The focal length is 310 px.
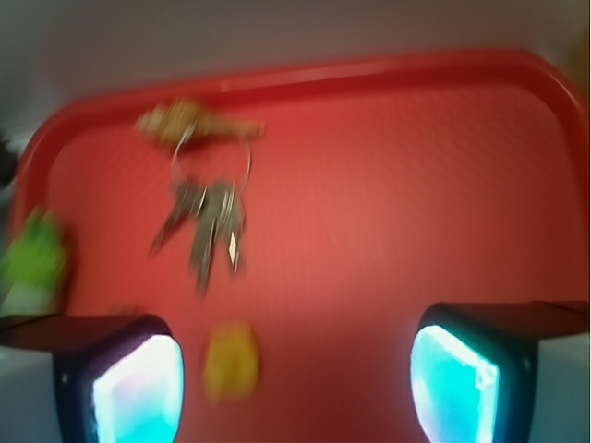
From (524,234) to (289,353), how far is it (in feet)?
0.536

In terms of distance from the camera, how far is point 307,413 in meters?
0.178

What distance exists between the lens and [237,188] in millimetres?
207

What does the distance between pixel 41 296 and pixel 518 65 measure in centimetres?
35.8

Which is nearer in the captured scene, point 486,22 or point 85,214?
point 486,22

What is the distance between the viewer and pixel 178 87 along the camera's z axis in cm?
20.9

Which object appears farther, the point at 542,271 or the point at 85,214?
the point at 85,214

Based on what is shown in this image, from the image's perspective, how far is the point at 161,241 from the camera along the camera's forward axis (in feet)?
0.679

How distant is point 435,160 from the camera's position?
0.194 m

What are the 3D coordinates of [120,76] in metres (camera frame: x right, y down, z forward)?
(-0.117, -0.109, 0.213)

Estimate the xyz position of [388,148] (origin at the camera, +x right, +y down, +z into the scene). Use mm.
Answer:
(71, -51, 199)

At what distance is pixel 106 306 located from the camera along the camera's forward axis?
0.204 metres

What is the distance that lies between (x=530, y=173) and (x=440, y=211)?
6.6 centimetres

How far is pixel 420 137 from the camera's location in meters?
0.197

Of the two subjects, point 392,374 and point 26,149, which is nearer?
point 392,374

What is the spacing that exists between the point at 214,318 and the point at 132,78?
0.181m

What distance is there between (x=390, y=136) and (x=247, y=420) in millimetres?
203

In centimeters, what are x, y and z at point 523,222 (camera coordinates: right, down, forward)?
(15.1, -0.2, 18.0)

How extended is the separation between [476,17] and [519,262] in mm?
157

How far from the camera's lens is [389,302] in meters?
0.182

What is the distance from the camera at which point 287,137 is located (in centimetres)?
20.9
